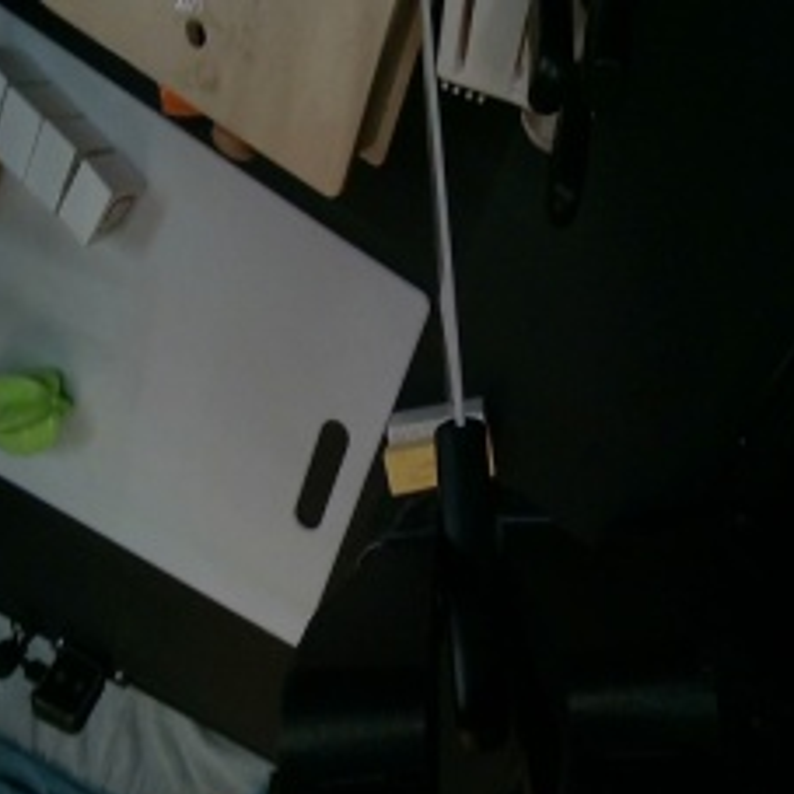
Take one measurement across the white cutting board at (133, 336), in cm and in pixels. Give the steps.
Real span ≈ 29.0 cm
Edges: (30, 491), (243, 175)
Apparent span = √((243 - 30)² + (491 - 175)²) = 381 px
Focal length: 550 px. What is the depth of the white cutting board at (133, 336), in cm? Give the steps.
Depth = focal length · real span / apparent span = 550 · 29.0 / 381 = 41.9 cm
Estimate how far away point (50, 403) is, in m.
0.405
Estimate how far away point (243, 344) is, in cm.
40.3
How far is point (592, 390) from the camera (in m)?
0.391
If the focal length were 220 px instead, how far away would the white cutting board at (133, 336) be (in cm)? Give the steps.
Depth = focal length · real span / apparent span = 220 · 29.0 / 381 = 16.7 cm
